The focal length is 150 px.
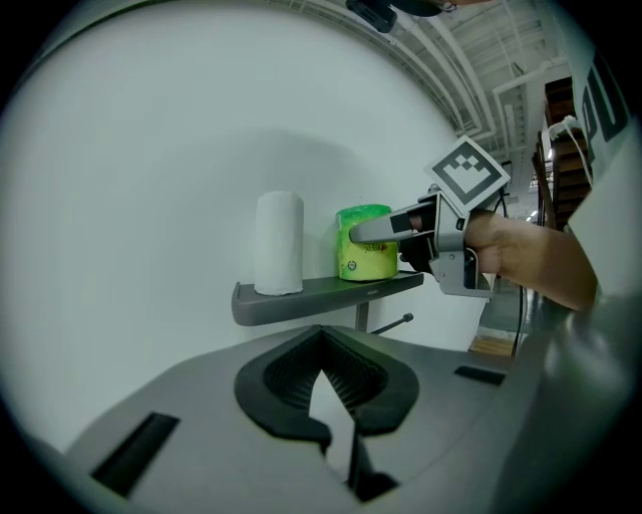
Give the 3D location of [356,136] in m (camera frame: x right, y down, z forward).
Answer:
(0.085, -0.283, 0.297)

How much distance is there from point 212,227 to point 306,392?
210 millimetres

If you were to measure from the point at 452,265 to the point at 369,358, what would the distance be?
0.140m

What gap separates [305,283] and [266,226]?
0.303ft

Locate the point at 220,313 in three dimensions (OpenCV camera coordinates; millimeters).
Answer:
(-137, 79, 177)

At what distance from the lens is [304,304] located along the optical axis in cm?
13.1

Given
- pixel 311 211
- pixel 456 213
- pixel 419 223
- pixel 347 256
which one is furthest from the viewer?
pixel 311 211

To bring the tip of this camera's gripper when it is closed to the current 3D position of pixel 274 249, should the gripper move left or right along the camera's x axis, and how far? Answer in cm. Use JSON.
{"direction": "left", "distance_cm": 5.3}

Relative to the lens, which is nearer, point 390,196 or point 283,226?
point 283,226

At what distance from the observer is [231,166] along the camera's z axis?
18.4 cm

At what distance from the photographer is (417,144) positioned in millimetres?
452

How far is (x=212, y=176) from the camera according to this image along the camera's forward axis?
17.2 centimetres

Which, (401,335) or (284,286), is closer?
(284,286)

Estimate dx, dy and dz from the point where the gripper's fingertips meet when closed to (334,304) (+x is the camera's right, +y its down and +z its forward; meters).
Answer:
(0.006, -0.005, 0.036)

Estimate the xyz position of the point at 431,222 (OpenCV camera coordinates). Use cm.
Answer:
(12.1, -3.6, 14.1)

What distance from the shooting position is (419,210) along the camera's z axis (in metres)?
0.142

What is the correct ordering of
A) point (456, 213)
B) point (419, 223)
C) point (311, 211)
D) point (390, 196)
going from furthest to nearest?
1. point (390, 196)
2. point (311, 211)
3. point (419, 223)
4. point (456, 213)

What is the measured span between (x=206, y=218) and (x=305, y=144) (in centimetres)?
20.9

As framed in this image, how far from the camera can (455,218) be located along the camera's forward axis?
10.9 cm

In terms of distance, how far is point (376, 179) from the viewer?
317 millimetres

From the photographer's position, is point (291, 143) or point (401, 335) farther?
point (401, 335)

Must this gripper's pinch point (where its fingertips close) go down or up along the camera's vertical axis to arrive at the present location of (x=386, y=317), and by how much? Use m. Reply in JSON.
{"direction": "down", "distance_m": 0.093}

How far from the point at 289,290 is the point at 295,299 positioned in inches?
0.95

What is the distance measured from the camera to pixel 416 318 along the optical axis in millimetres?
390

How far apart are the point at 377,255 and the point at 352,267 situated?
0.038 m

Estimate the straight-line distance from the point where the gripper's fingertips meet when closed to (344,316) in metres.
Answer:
0.172

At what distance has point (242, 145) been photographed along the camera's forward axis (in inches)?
7.43
